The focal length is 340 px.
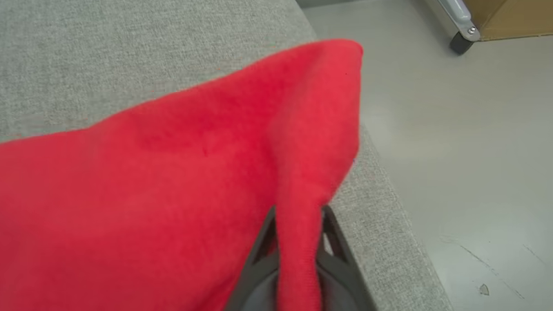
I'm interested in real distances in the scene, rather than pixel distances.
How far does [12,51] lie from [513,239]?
0.727 meters

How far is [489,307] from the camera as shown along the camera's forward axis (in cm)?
53.5

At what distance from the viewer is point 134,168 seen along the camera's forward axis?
0.499ft

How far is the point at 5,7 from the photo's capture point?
199mm

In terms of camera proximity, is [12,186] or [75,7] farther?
[75,7]

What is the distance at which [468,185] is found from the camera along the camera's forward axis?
62.5 cm

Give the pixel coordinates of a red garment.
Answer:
(86, 249)

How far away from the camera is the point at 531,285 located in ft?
1.814

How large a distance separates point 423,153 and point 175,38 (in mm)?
558

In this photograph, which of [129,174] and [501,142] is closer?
[129,174]

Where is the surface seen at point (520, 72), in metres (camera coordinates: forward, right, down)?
(0.746, 0.542, -0.183)

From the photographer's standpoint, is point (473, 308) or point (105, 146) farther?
point (473, 308)

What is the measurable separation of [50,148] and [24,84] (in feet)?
0.169

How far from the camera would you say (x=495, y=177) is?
63.5cm

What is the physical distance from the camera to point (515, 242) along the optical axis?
0.584m

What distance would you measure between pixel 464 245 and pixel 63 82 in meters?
0.623

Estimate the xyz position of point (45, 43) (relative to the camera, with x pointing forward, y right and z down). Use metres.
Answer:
(0.194, -0.128, -0.062)

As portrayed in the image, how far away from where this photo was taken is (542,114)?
703 millimetres
